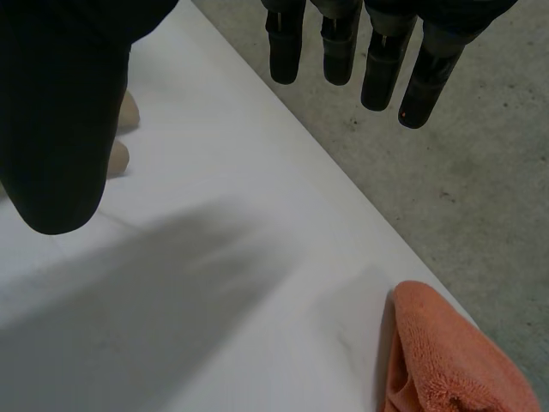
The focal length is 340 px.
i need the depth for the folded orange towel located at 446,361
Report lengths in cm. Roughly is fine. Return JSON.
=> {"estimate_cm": 24}
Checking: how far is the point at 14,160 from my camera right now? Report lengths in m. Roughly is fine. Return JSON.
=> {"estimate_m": 0.08}
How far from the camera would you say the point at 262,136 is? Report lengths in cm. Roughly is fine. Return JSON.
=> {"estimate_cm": 47}
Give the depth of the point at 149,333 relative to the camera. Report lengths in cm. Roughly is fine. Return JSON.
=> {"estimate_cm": 18}
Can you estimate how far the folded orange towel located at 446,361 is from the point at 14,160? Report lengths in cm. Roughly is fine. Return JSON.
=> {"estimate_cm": 27}
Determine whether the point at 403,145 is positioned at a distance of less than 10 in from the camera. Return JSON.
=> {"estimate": false}
